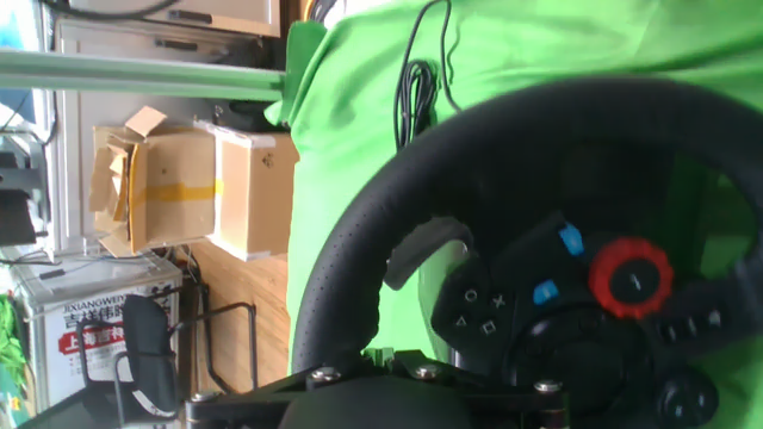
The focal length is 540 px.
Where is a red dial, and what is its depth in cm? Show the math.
Pixel: (632, 269)
Opposite edges: (596, 254), (665, 300)
Apparent size = √((665 - 596)² + (300 - 254)²) = 83 px
Real size ≈ 3.8 cm
Depth = focal length · real size / apparent size = 540 · 3.8 / 83 = 24.7 cm
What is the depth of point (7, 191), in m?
1.680
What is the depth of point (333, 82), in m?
0.565
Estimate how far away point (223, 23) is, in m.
1.868
